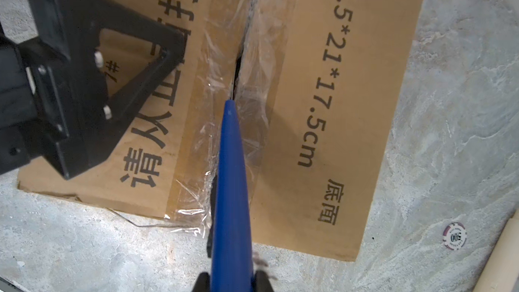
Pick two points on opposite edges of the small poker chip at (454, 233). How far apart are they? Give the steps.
Actual size ≈ 4.1 cm
Edge pixels: (454, 222), (454, 249)
Size in pixels = 249 − 222 = 27 px
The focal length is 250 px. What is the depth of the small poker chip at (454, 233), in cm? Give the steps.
Distance from the camera = focal length × actual size ÷ size in pixels = 250 × 4.1 ÷ 27 = 38.0 cm
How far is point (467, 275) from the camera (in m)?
0.40
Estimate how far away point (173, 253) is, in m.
0.33
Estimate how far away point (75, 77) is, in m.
0.09
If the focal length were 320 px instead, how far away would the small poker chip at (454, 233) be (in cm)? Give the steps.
Distance from the camera = focal length × actual size ÷ size in pixels = 320 × 4.1 ÷ 27 = 48.6 cm
